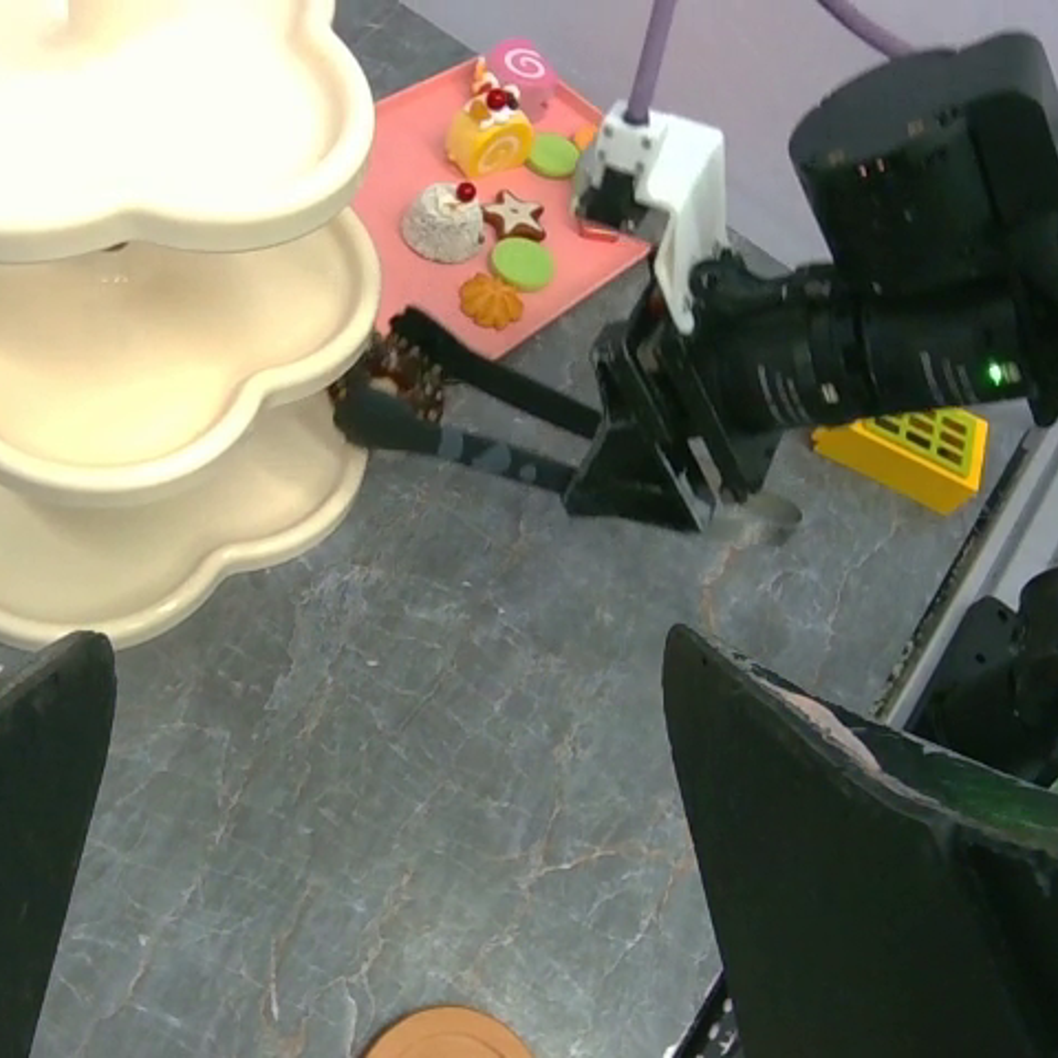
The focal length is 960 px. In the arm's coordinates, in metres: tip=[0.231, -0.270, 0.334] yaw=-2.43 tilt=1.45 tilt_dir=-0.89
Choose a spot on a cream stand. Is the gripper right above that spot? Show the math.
Cream stand: at (87, 406)
Spot straight below the gripper: (269, 959)
Offset right in the image ≈ -0.093 m
Offset up in the image ≈ 0.188 m
Image right, in the arm's axes = (cos(yaw), sin(yaw)) = (cos(-2.43), sin(-2.43)) = (-0.757, -0.653)
Image up, in the arm's axes = (-sin(yaw), cos(yaw)) = (0.653, -0.757)
Move = offset right · image right + offset up · image up = -0.093 · (-0.757, -0.653) + 0.188 · (0.653, -0.757) = (0.193, -0.082) m
New position = tip + move = (0.231, -0.270) + (0.193, -0.082) = (0.424, -0.352) m
Distance to move = √(0.193² + (-0.082)²) = 0.210 m
Lined up (within 0.02 m)? 0.210 ≥ 0.02, so no
